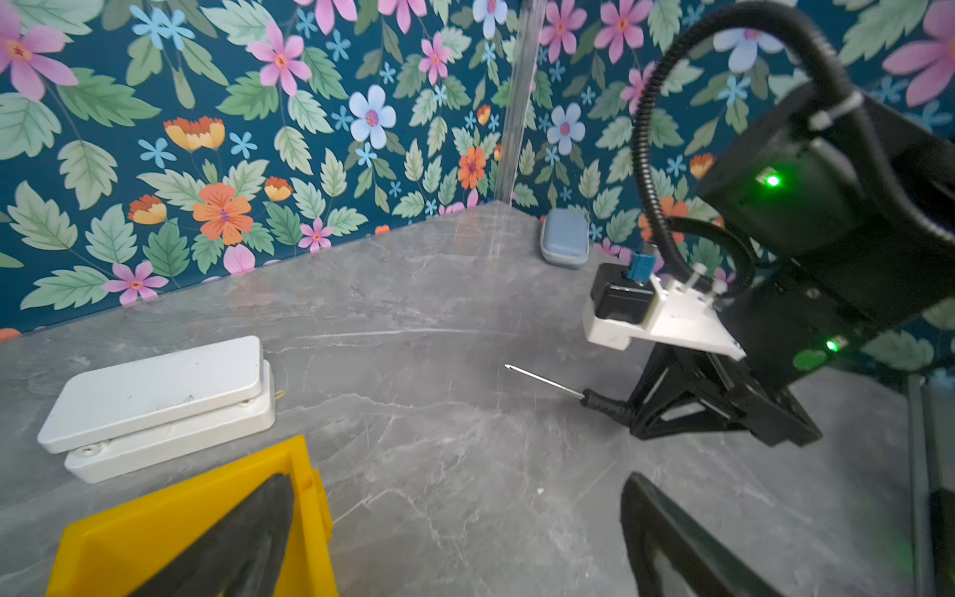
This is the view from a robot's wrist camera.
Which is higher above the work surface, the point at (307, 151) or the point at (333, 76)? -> point at (333, 76)
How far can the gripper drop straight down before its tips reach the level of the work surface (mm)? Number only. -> 195
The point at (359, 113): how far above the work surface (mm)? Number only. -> 189
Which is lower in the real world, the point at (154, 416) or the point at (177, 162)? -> point at (154, 416)
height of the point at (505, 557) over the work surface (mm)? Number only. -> 0
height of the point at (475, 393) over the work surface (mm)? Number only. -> 0
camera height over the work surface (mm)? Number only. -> 291
